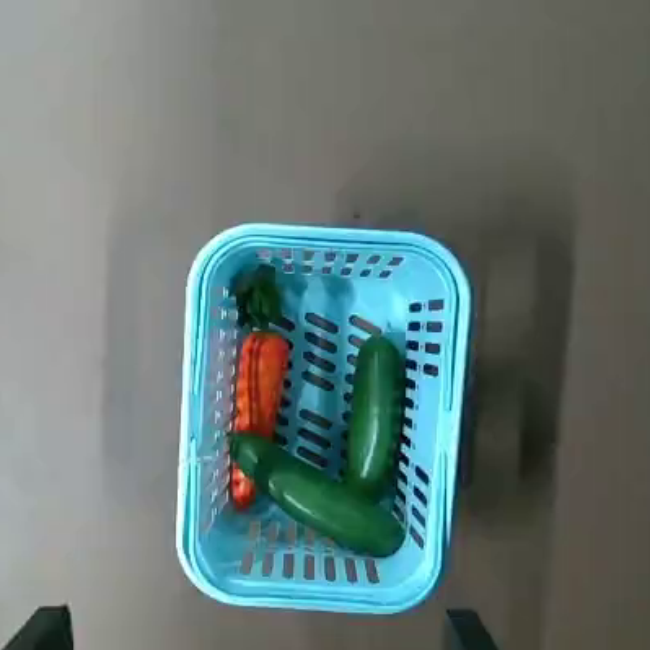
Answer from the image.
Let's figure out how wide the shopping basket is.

200mm.

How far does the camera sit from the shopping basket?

477mm.

